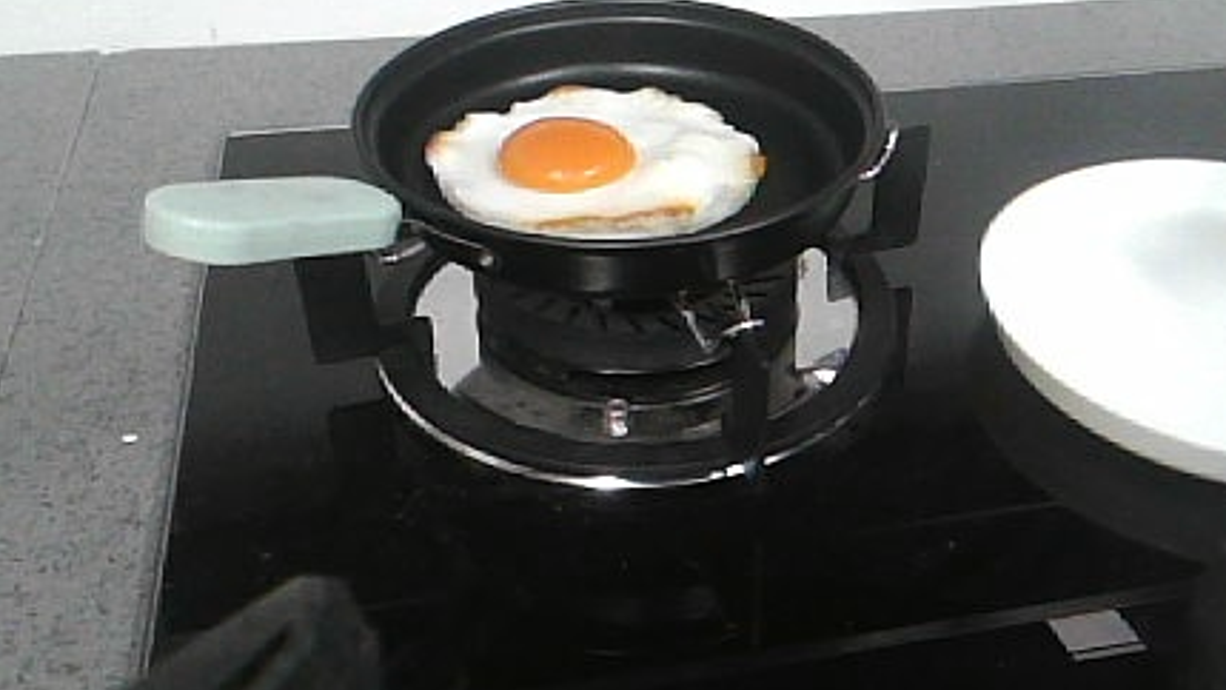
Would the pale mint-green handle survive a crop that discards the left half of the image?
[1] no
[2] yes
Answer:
1
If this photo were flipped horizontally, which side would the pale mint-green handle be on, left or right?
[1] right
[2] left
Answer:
1
